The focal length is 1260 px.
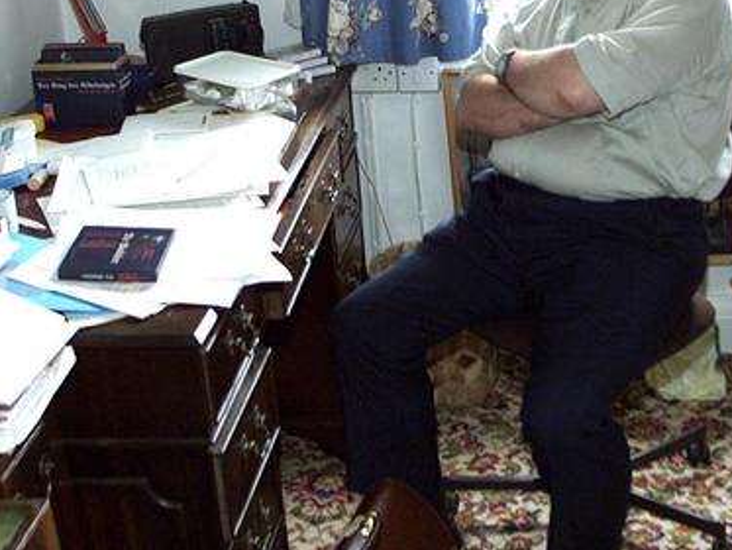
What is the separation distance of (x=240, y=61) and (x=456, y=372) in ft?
2.84

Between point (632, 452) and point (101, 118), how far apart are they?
4.30 feet

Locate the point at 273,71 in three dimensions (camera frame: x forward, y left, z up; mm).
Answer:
(2523, 184, 407)

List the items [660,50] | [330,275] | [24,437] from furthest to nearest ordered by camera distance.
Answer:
[330,275], [660,50], [24,437]

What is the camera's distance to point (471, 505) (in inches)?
101

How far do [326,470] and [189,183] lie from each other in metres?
0.93

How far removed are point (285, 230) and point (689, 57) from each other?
0.74 meters

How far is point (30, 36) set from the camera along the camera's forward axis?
9.24ft

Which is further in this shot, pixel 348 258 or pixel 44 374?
pixel 348 258

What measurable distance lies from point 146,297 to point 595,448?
79 centimetres

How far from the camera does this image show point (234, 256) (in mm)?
1805

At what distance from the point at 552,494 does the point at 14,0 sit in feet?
5.13

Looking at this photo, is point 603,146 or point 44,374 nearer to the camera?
point 44,374

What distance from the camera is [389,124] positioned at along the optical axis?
10.1 feet

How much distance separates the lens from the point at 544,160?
224 cm

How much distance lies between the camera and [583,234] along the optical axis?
2226 millimetres

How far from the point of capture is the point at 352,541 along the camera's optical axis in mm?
1816

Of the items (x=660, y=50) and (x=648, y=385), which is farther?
(x=648, y=385)

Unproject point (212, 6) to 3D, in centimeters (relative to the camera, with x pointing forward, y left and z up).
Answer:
(283, 34, 60)

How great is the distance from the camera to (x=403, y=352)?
223 cm

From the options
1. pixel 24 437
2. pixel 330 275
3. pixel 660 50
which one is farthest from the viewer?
pixel 330 275

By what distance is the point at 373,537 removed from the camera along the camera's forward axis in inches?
72.3

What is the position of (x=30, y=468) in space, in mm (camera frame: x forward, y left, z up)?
(1530, 396, -228)
